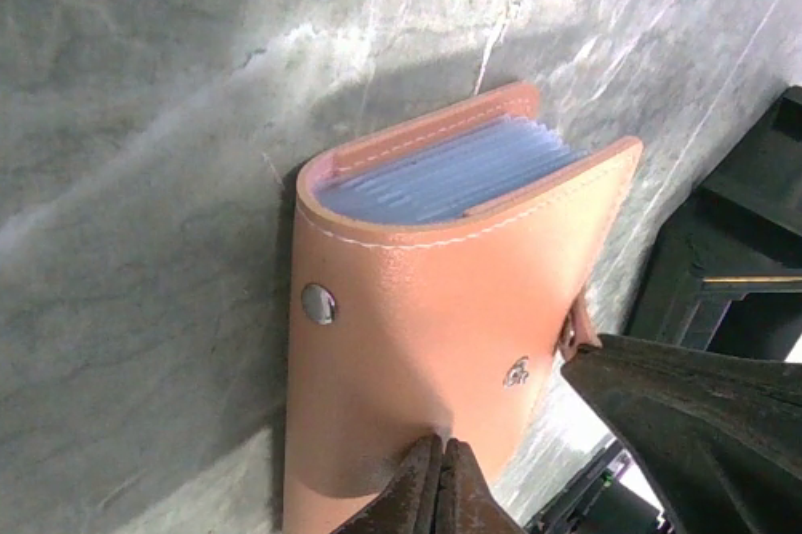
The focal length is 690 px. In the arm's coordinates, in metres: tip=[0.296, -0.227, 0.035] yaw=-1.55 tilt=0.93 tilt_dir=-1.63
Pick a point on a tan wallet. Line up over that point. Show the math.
Tan wallet: at (434, 306)
Spot straight below the gripper: (349, 385)
Error right in the image ~ 0.001 m
Error up in the image ~ 0.045 m
Image right, in the arm's axes = (cos(yaw), sin(yaw)) = (cos(-1.55), sin(-1.55)) = (0.021, -1.000)
Image up, in the arm's axes = (-sin(yaw), cos(yaw)) = (1.000, 0.021)
Move = error right * image right + error up * image up = 0.001 * (0.021, -1.000) + 0.045 * (1.000, 0.021) = (0.045, 0.000) m
Target = tip + move = (0.296, -0.227) + (0.045, 0.000) = (0.341, -0.227) m
Distance to move = sqrt(0.045**2 + 0.000**2) = 0.045 m
Lined up already (within 0.02 m)? 0.045 >= 0.02, so no
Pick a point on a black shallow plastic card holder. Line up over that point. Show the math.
Black shallow plastic card holder: at (761, 245)
Spot straight below the gripper: (349, 385)
Error right in the image ~ 0.200 m
Error up in the image ~ -0.084 m, ignoring height (the point only appears above the landing spot because of the viewpoint)
Image right, in the arm's axes = (cos(yaw), sin(yaw)) = (cos(-1.55), sin(-1.55)) = (0.021, -1.000)
Image up, in the arm's axes = (-sin(yaw), cos(yaw)) = (1.000, 0.021)
Move = error right * image right + error up * image up = 0.200 * (0.021, -1.000) + (-0.084) * (1.000, 0.021) = (-0.080, -0.202) m
Target = tip + move = (0.296, -0.227) + (-0.080, -0.202) = (0.216, -0.429) m
Distance to move = sqrt((-0.080)**2 + (-0.202)**2) = 0.217 m
Lined up already (within 0.02 m)? 0.217 >= 0.02, so no
